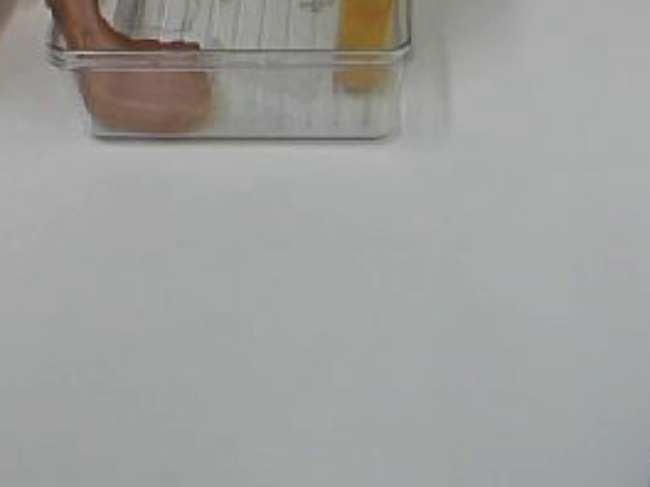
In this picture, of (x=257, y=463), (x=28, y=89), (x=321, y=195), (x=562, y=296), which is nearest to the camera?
(x=257, y=463)

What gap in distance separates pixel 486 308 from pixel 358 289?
44 millimetres

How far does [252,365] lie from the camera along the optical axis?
0.405m

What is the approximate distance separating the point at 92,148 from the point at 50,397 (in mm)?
111

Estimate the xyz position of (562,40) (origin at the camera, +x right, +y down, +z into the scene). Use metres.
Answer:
(0.096, -0.082, 0.500)

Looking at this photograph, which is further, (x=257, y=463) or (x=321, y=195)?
(x=321, y=195)

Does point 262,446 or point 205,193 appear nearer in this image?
point 262,446

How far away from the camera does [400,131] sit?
47.1 cm

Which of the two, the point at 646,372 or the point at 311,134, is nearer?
the point at 646,372

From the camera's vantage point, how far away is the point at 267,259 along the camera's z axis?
434 mm

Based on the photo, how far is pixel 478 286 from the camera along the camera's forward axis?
424 mm

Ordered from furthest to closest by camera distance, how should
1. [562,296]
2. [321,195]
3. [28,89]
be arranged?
[28,89], [321,195], [562,296]

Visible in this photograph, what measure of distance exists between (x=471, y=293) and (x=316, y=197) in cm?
6.9

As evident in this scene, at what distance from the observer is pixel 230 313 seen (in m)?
0.419

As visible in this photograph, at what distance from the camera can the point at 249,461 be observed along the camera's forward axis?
1.258ft

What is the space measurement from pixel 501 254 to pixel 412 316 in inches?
1.62

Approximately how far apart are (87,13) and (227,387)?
14.5 cm

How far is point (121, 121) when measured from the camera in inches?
18.25

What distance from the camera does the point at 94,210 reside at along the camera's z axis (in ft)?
1.472

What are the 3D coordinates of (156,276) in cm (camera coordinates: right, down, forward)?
(-5.9, 1.2, 42.9)

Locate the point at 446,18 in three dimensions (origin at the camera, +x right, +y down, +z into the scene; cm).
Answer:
(5.0, -9.3, 51.0)

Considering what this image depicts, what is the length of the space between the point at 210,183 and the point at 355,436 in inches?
4.71

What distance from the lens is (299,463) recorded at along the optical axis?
0.382 m
